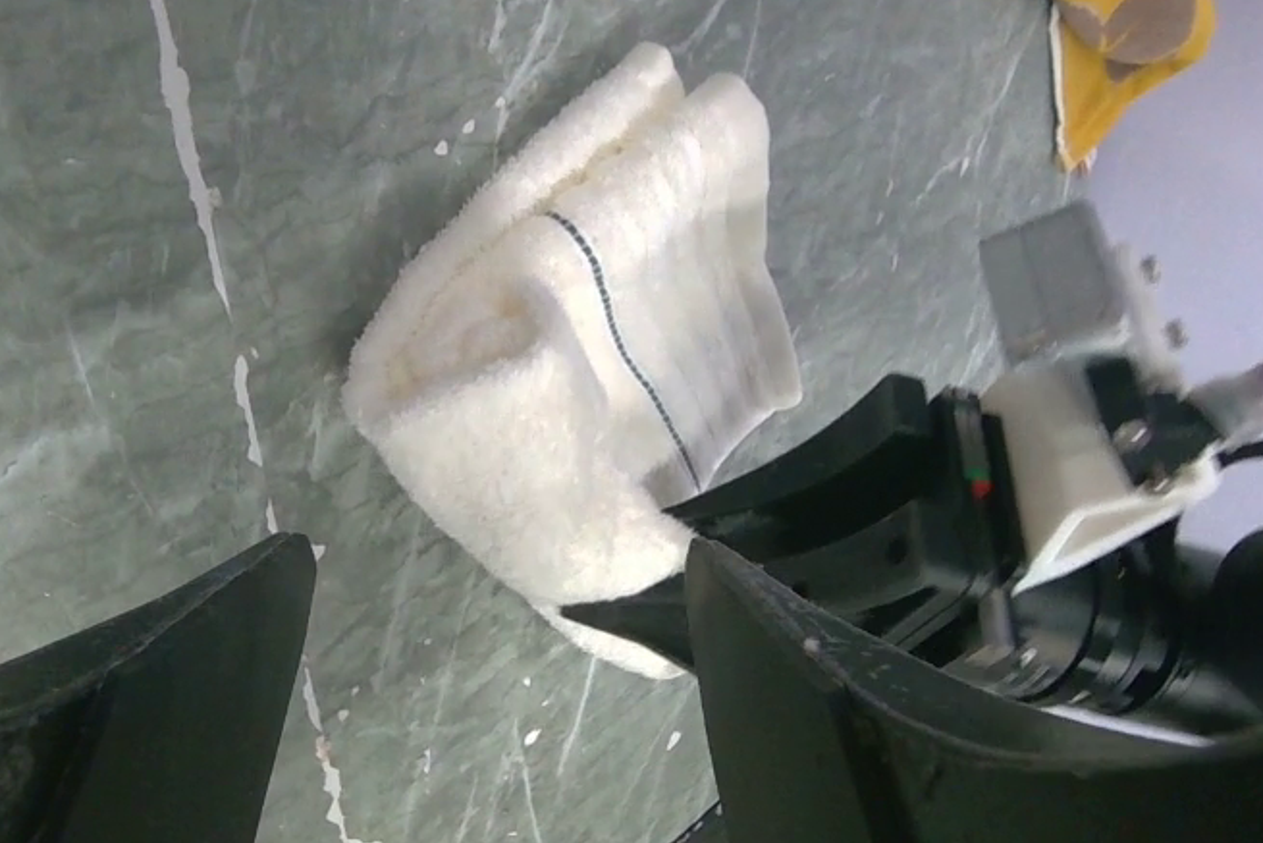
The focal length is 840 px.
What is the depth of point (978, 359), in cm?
52.6
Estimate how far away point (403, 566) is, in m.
0.27
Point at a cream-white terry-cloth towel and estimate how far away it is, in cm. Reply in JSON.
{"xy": [575, 359], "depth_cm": 23.2}
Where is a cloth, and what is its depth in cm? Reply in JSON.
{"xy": [1130, 29], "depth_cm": 46.9}
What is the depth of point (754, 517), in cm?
24.8
